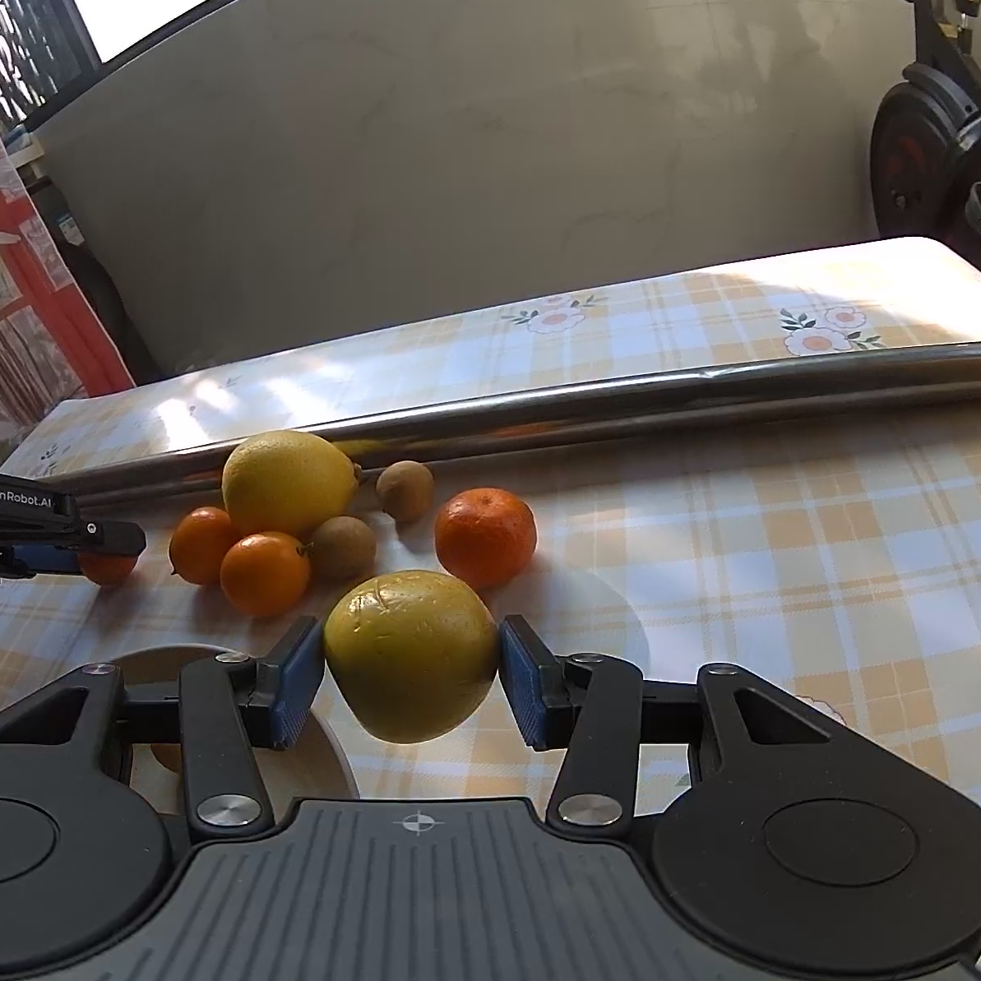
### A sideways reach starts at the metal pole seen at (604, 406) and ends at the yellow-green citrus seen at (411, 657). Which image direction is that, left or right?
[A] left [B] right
[A] left

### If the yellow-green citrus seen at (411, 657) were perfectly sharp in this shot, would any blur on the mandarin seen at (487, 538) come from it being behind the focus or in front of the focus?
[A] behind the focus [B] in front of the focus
[A] behind the focus

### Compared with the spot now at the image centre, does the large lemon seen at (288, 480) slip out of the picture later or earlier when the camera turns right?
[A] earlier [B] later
[A] earlier

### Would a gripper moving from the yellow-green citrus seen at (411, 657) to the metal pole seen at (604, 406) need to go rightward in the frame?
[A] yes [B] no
[A] yes

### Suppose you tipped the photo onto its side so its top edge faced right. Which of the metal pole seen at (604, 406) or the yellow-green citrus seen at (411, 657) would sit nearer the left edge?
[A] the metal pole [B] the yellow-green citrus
[B] the yellow-green citrus

